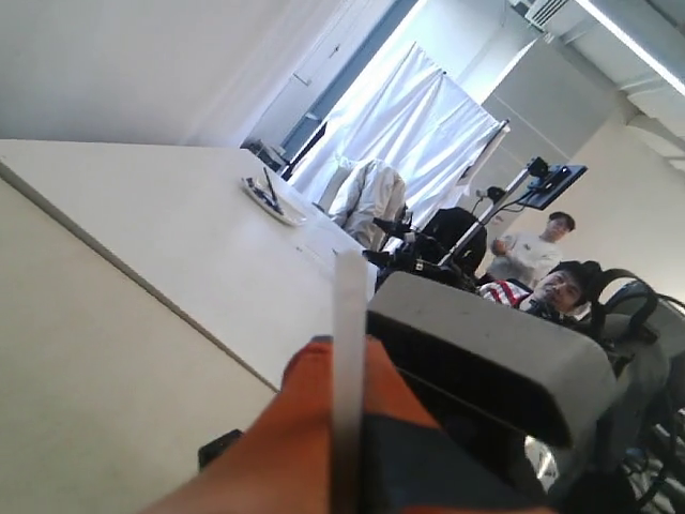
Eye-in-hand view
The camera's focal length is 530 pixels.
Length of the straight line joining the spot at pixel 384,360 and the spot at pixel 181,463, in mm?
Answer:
465 mm
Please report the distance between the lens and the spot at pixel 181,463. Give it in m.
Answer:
0.497 m
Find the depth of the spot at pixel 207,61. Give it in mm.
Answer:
1159 mm
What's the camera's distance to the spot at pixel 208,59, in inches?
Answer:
45.5 in
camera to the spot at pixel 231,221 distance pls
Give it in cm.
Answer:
115.0 cm
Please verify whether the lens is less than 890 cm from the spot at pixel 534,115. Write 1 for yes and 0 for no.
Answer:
1
